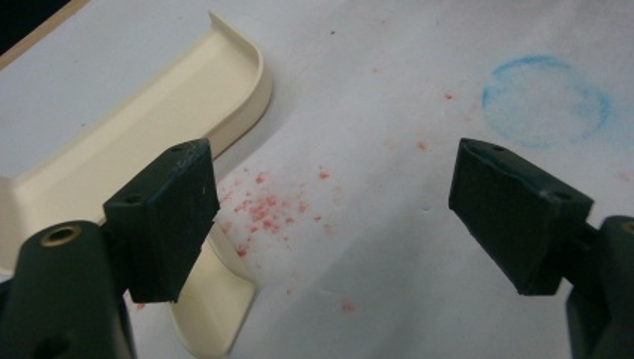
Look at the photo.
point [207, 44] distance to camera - 0.22 m
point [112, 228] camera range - 0.07 m
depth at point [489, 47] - 0.16 m
